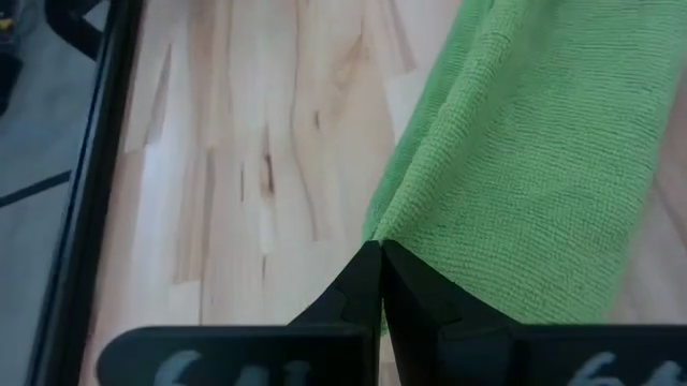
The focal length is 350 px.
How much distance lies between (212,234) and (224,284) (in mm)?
35

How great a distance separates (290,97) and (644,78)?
18.2 centimetres

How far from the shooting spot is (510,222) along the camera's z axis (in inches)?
5.42

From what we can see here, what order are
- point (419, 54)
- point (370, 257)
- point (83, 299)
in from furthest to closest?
point (83, 299) → point (419, 54) → point (370, 257)

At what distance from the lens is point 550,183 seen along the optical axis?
0.140 meters

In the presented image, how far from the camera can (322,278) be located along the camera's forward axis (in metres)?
0.177

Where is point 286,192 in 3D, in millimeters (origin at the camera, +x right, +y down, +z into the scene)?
(-36, -2, 204)

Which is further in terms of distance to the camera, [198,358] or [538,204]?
[538,204]

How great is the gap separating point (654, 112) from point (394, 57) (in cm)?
12.7

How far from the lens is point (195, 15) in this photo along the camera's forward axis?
307 millimetres

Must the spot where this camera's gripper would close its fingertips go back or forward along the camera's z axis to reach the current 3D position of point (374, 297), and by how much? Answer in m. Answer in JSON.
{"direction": "back", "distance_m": 0.041}

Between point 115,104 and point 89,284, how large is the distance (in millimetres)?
155

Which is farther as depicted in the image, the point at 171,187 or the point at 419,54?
the point at 171,187

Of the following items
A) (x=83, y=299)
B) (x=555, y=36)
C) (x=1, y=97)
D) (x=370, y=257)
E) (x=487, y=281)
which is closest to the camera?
(x=370, y=257)

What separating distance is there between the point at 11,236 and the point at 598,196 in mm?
2340

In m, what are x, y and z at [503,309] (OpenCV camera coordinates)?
(0.057, 0.041, 0.126)

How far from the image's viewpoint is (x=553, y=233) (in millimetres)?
133

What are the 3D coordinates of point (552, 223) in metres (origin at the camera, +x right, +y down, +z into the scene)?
(0.080, 0.011, 0.134)

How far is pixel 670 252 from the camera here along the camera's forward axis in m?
0.127

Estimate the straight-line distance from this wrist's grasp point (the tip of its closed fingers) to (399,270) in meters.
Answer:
0.027

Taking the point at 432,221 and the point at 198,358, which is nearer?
the point at 198,358

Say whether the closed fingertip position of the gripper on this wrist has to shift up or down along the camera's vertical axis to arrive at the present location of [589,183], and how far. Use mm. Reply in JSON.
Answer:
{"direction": "up", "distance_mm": 24}

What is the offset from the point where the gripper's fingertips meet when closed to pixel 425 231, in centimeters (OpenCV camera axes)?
(2.1, -0.5, 2.7)

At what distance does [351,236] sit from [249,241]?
64mm

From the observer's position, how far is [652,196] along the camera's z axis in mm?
135

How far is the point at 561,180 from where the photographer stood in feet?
0.456

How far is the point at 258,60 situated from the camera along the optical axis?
9.97 inches
